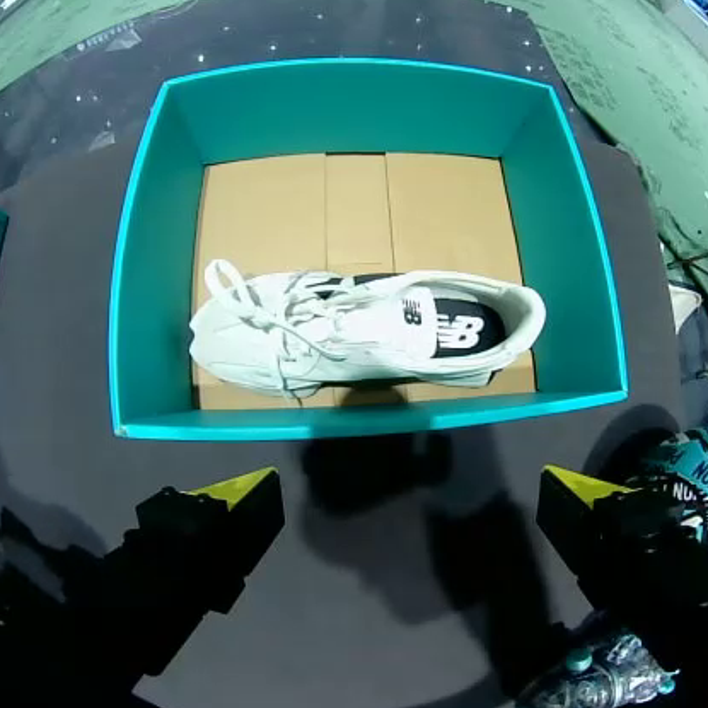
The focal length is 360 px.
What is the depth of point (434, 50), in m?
1.330
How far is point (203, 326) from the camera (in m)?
0.255
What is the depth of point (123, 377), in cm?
18.5
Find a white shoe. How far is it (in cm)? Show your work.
Location: (371, 330)
Opposite edges: (365, 381), (370, 275)
Size in the image = √((370 − 365)² + (381 − 275)²) = 106 px
Actual size ≈ 7.5 cm
Depth = focal length × actual size ÷ size in the image = 360 × 7.5 ÷ 106 = 25.5 cm
